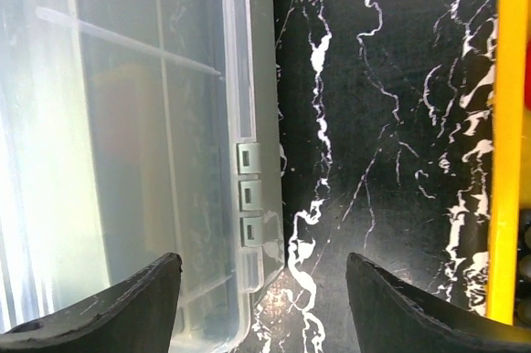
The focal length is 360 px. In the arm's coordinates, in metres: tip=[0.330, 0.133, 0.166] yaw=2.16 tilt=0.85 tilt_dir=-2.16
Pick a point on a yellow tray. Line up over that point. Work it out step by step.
Yellow tray: pixel (517, 181)
Where the gripper would land: (343, 223)
Error right in the picture ≈ 0.105 m
Error up in the picture ≈ 0.033 m
Picture right, in the arm's axes = (cos(yaw), sin(yaw)) = (cos(2.16), sin(2.16)) = (-0.556, 0.831)
Picture up, in the arm's axes = (-sin(yaw), cos(yaw)) = (-0.831, -0.556)
Move = error right × picture right + error up × picture up = 0.105 × (-0.556, 0.831) + 0.033 × (-0.831, -0.556) = (-0.086, 0.069) m
Target = tip + move = (0.330, 0.133) + (-0.086, 0.069) = (0.244, 0.202) m
Length of the move = √((-0.086)² + 0.069²) = 0.110 m
Lined up before the move (within 0.02 m)? 0.110 ≥ 0.02, so no
